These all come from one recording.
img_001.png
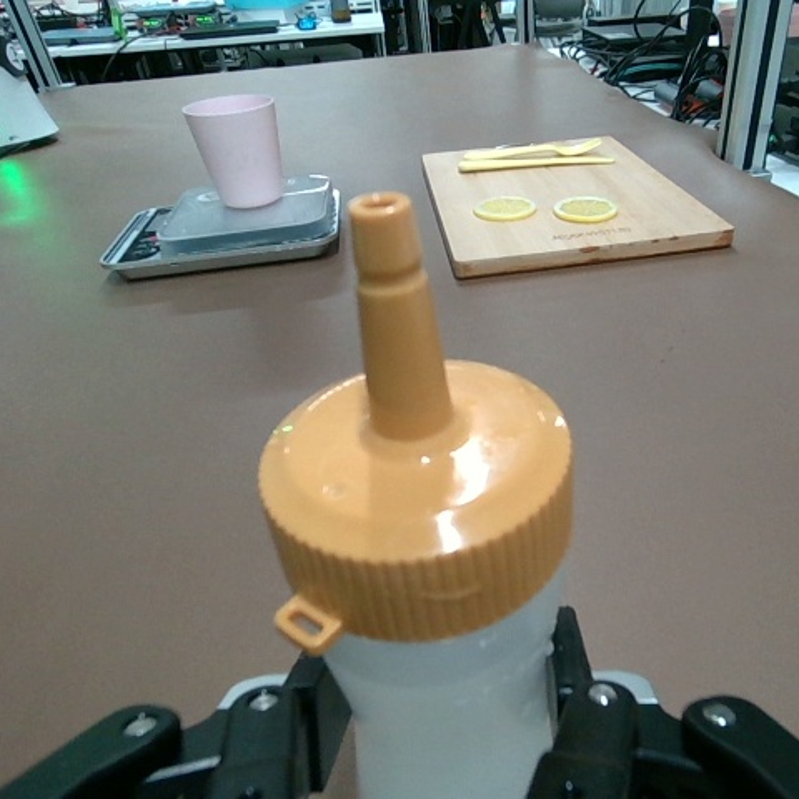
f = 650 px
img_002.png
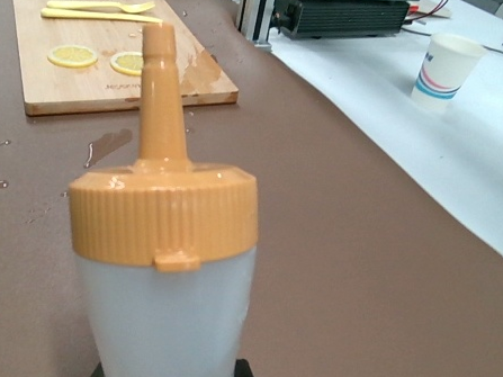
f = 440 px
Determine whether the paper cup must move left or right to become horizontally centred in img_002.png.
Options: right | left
left
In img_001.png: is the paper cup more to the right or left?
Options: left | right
left
